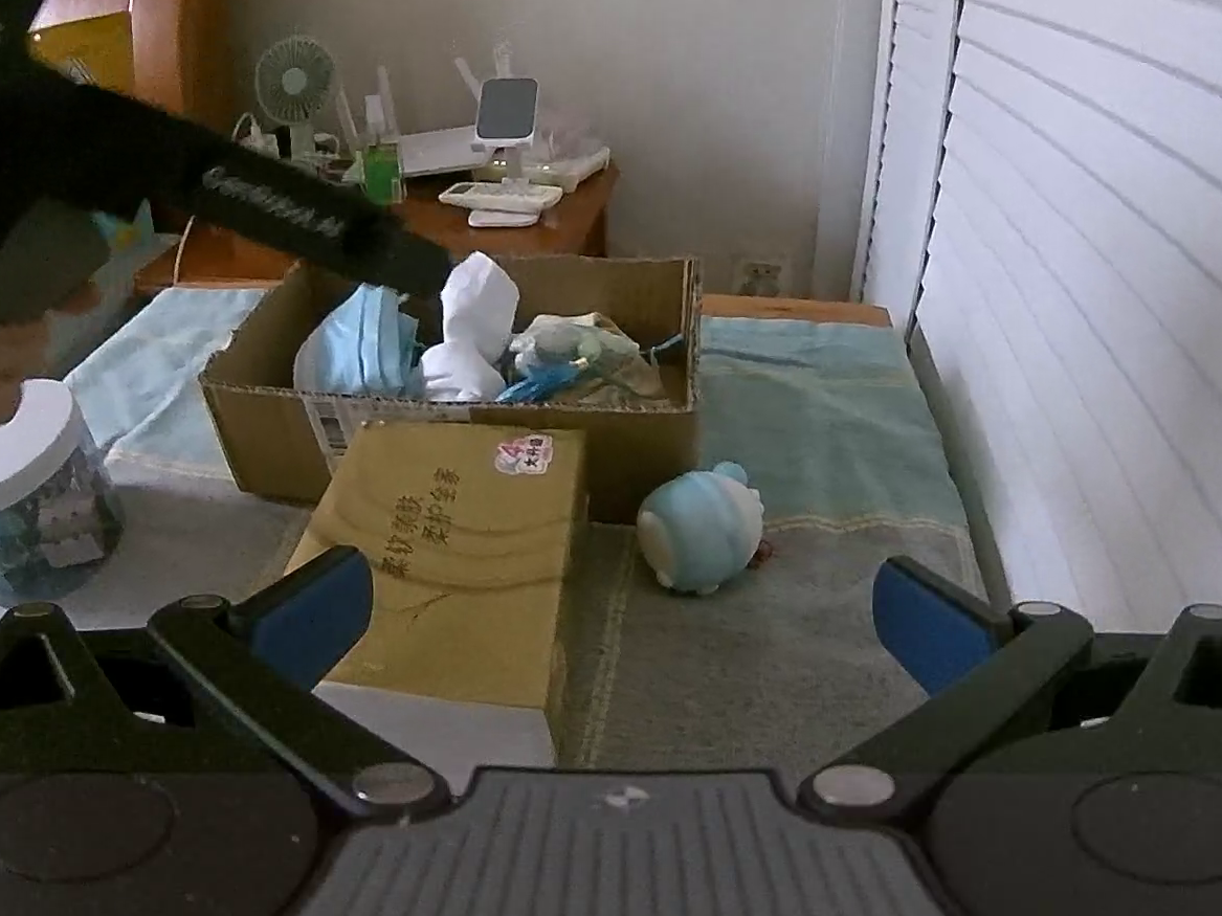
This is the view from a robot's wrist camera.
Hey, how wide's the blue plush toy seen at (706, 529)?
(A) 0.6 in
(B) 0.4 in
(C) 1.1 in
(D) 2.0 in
(D)
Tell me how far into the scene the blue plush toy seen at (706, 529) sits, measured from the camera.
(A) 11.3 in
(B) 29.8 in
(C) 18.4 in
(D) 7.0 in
(A)
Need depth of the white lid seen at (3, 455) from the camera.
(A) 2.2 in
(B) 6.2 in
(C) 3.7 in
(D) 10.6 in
(D)
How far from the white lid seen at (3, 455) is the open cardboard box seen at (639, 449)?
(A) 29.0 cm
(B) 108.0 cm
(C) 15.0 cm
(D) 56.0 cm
(A)
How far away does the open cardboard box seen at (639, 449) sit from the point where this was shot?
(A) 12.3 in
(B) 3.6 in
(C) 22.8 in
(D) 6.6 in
(A)
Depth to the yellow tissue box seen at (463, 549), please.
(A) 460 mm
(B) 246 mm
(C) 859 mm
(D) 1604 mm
(B)
